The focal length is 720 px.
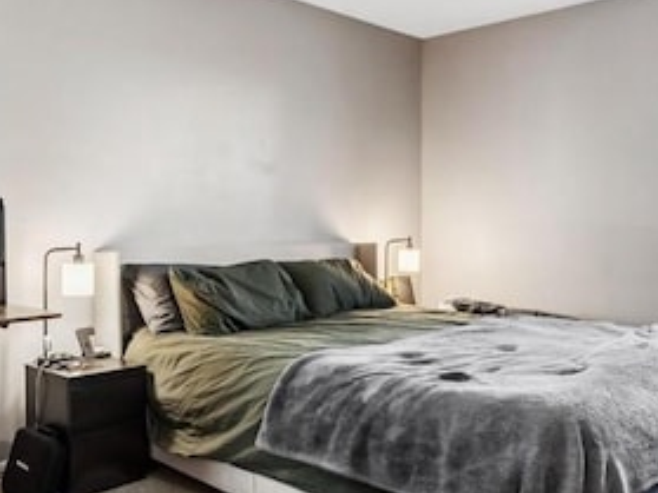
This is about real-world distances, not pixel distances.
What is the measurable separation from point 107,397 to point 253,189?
1.78 meters

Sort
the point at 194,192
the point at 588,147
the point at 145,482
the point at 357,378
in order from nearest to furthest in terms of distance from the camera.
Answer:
the point at 357,378
the point at 145,482
the point at 194,192
the point at 588,147

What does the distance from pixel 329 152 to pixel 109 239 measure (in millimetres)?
1854

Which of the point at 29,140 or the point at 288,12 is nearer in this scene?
the point at 29,140

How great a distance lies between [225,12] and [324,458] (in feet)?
9.25

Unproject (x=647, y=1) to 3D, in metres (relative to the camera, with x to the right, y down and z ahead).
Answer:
(1.92, -1.50, 4.60)

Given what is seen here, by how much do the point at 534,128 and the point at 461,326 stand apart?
1979 millimetres

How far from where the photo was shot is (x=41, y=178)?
3.34 metres

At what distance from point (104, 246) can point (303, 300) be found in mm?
1138

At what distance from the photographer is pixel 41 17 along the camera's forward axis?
333cm

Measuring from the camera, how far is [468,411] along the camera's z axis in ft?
7.19

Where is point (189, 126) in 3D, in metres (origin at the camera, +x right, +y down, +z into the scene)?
(-0.81, -0.69, 4.05)

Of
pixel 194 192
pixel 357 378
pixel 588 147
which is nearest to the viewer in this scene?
pixel 357 378

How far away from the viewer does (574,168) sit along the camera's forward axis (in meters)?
4.93

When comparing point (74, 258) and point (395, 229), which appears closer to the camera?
point (74, 258)

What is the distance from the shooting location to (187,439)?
119 inches

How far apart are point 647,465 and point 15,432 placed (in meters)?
2.60

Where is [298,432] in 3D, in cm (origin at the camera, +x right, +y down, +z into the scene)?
(-12, 65, 255)

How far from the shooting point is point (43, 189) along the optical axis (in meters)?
3.35

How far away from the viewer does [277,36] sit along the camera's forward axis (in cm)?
457

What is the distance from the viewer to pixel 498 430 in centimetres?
211

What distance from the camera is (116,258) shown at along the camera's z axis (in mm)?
3498
